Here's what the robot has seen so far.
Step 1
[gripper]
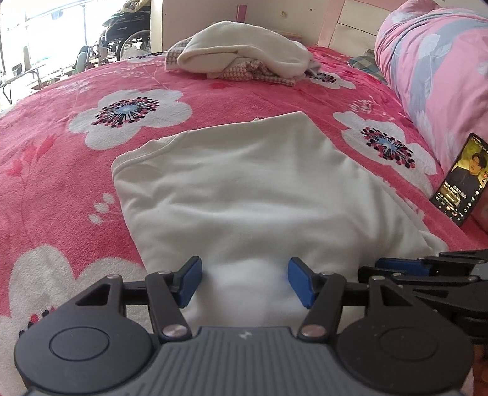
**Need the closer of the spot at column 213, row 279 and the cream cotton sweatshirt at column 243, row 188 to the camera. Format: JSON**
{"result": "spot at column 213, row 279"}

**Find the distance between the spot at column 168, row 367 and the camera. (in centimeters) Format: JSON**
{"result_cm": 4}

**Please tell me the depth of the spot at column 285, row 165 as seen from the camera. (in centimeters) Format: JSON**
{"result_cm": 25}

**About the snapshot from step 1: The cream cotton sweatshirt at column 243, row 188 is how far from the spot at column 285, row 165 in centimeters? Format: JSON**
{"result_cm": 6}

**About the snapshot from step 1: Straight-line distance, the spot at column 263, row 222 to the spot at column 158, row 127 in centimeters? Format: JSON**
{"result_cm": 25}

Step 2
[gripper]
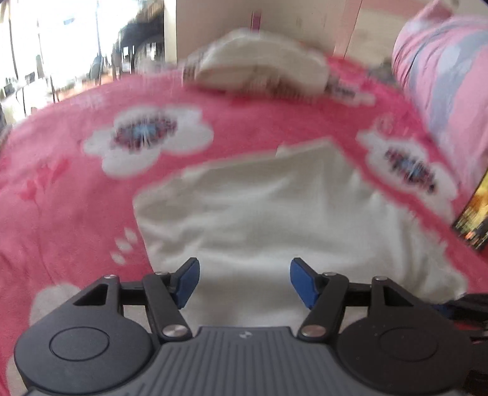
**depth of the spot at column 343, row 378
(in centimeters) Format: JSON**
{"result_cm": 4}

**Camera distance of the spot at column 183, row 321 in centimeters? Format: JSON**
{"result_cm": 6}

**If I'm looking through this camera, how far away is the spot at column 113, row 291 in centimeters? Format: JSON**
{"result_cm": 8}

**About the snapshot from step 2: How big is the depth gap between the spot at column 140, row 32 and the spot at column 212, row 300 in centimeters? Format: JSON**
{"result_cm": 135}

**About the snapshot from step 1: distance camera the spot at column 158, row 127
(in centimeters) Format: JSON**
{"result_cm": 34}

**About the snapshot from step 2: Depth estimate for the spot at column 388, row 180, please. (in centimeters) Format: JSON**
{"result_cm": 33}

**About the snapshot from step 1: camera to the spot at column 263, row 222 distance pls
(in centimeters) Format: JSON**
{"result_cm": 18}

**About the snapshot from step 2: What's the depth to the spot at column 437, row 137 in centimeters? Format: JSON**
{"result_cm": 41}

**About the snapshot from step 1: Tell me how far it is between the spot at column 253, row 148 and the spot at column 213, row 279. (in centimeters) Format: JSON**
{"result_cm": 16}

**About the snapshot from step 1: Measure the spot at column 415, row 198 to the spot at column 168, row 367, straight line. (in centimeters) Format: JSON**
{"result_cm": 37}

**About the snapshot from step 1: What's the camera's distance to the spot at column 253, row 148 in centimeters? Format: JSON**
{"result_cm": 26}

